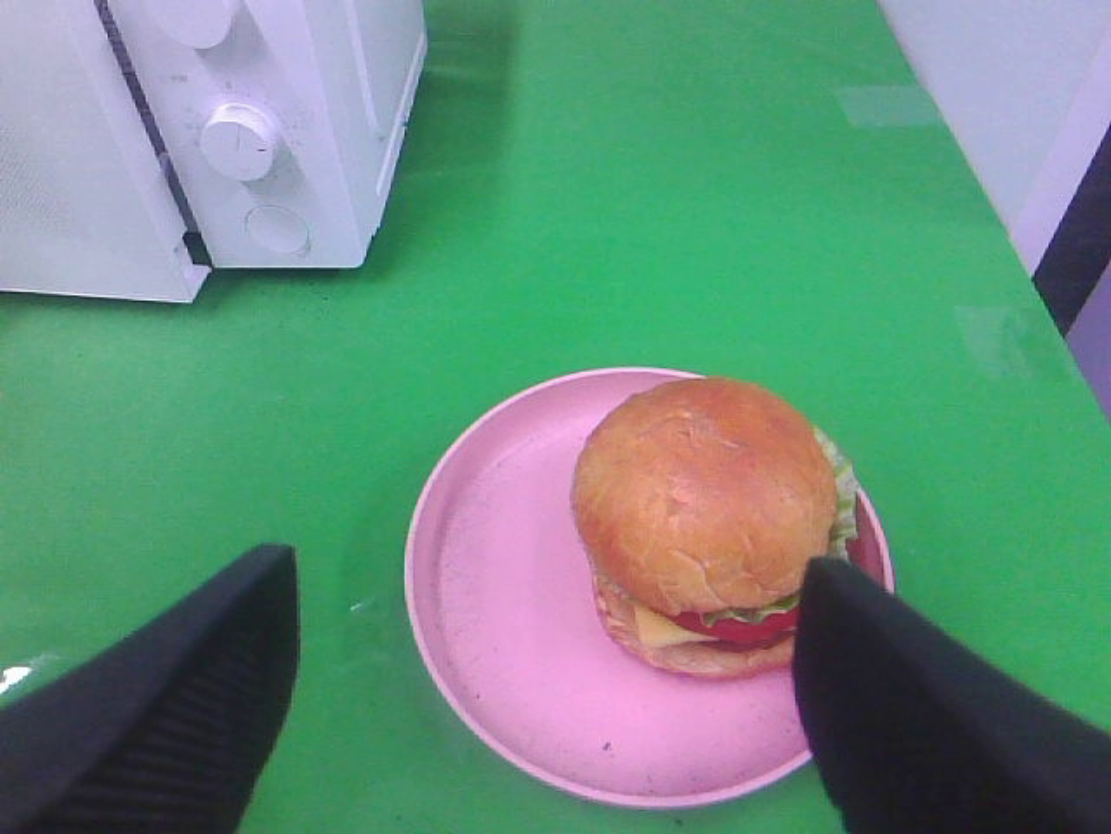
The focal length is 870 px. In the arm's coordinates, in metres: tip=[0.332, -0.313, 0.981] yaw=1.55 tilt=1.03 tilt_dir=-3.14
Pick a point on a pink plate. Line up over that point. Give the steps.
Pink plate: pixel (615, 730)
Going straight down, the gripper lands: below the image
Error right in the image ≈ 0.022 m
Error up in the image ≈ 0.056 m
Image right, in the arm's axes = (cos(yaw), sin(yaw)) = (cos(1.55), sin(1.55)) = (0.021, 1.000)
Image up, in the arm's axes = (-sin(yaw), cos(yaw)) = (-1.000, 0.021)
Move = error right × image right + error up × image up = 0.022 × (0.021, 1.000) + 0.056 × (-1.000, 0.021) = (-0.056, 0.023) m
Goal = tip + move = (0.332, -0.313) + (-0.056, 0.023) = (0.276, -0.290) m
Length of the move = √((-0.056)² + 0.023²) = 0.061 m
Lined up before moving (within 0.02 m)? 0.061 ≥ 0.02, so no
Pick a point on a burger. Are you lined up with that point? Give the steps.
Burger: pixel (707, 490)
Going straight down, the gripper lands: below the image
Error right in the image ≈ 0.053 m
Error up in the image ≈ 0.111 m
Image right, in the arm's axes = (cos(yaw), sin(yaw)) = (cos(1.55), sin(1.55)) = (0.021, 1.000)
Image up, in the arm's axes = (-sin(yaw), cos(yaw)) = (-1.000, 0.021)
Move = error right × image right + error up × image up = 0.053 × (0.021, 1.000) + 0.111 × (-1.000, 0.021) = (-0.110, 0.055) m
Goal = tip + move = (0.332, -0.313) + (-0.110, 0.055) = (0.222, -0.258) m
Length of the move = √((-0.110)² + 0.055²) = 0.123 m
Lined up (within 0.02 m)? 0.123 ≥ 0.02, so no
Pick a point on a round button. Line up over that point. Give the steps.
Round button: pixel (240, 139)
Going straight down, the gripper lands: below the image
Error right in the image ≈ -0.162 m
Error up in the image ≈ 0.328 m
Image right, in the arm's axes = (cos(yaw), sin(yaw)) = (cos(1.55), sin(1.55)) = (0.021, 1.000)
Image up, in the arm's axes = (-sin(yaw), cos(yaw)) = (-1.000, 0.021)
Move = error right × image right + error up × image up = -0.162 × (0.021, 1.000) + 0.328 × (-1.000, 0.021) = (-0.331, -0.155) m
Goal = tip + move = (0.332, -0.313) + (-0.331, -0.155) = (0.001, -0.468) m
Length of the move = √((-0.331)² + (-0.155)²) = 0.365 m
Lined up before moving (within 0.02 m)? 0.365 ≥ 0.02, so no
